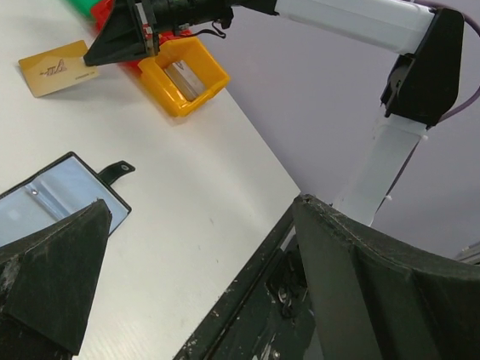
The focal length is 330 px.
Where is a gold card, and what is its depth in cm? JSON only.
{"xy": [59, 68], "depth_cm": 42.3}
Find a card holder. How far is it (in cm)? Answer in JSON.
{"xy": [66, 185], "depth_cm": 36.8}
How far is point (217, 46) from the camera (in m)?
0.899
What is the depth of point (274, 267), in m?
0.573
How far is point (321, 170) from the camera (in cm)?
85.0
